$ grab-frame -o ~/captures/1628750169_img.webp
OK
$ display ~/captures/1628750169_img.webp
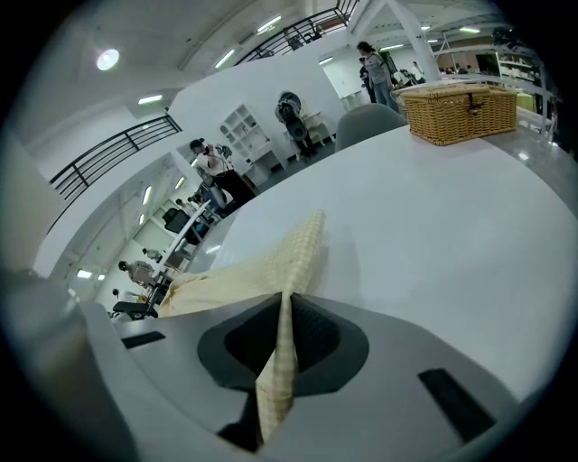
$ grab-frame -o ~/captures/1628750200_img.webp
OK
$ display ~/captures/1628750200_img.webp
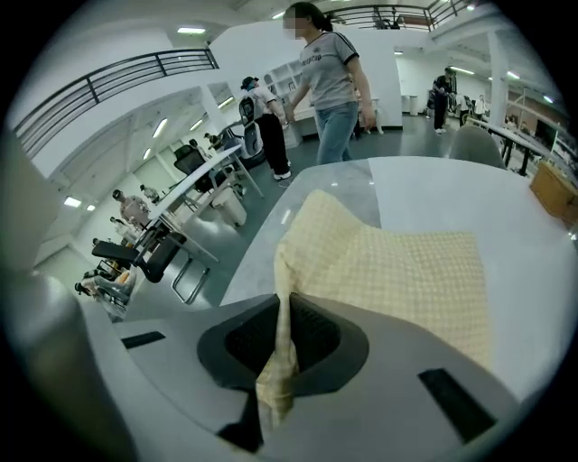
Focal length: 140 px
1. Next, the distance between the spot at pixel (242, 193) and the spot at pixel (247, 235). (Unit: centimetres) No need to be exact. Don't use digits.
One hundred one centimetres.
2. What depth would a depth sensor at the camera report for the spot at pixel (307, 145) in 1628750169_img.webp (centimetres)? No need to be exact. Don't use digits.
Two hundred seventy-five centimetres.
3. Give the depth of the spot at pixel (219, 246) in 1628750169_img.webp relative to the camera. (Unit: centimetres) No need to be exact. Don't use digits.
Forty-one centimetres.
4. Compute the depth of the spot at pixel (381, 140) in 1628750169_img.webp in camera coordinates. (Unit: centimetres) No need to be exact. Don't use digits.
Twenty-eight centimetres.
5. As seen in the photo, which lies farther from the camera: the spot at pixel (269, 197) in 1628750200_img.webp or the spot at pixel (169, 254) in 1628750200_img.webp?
The spot at pixel (269, 197) in 1628750200_img.webp.
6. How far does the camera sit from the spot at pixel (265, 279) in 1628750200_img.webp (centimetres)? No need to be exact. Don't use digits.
Twenty centimetres.
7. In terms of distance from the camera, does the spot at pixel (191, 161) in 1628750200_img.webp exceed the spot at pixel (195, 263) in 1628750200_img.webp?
Yes.
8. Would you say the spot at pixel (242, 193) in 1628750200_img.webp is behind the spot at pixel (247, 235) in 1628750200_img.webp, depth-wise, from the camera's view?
Yes.
